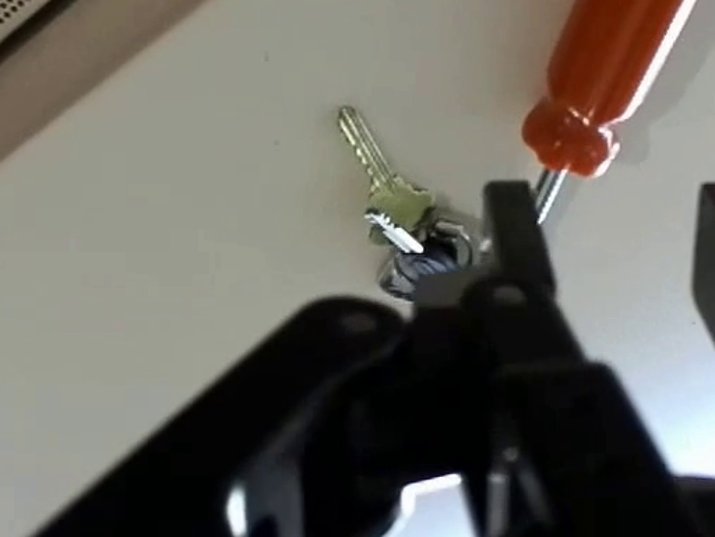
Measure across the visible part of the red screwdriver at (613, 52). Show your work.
Real span: about 3.0 cm
Endpoints: (561, 27), (656, 74)
Apparent span = sqrt((656 - 561)^2 + (74 - 27)^2) = 106 px
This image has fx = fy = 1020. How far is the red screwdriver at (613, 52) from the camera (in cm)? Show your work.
Distance from the camera = focal length * real span / apparent span = 1020 * 3.0 / 106 = 28.9 cm
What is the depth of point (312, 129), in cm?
32.9
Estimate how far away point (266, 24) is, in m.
0.304
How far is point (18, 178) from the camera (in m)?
0.336
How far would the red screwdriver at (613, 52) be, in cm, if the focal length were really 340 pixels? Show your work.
Distance from the camera = focal length * real span / apparent span = 340 * 3.0 / 106 = 9.6 cm
